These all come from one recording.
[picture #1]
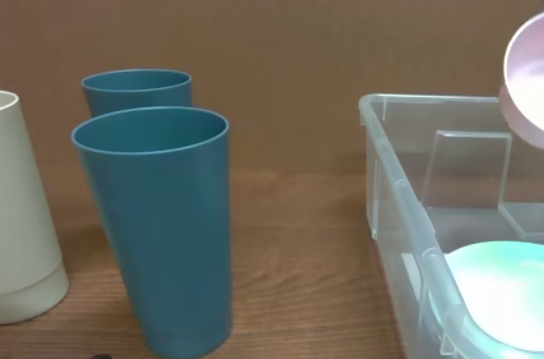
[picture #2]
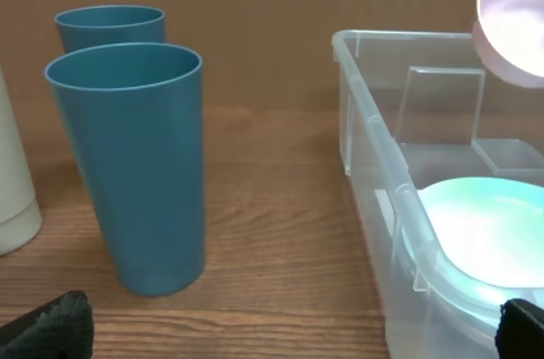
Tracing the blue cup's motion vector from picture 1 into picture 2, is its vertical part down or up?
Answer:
up
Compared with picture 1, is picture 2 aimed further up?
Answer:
no
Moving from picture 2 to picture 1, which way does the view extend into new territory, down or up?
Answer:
up
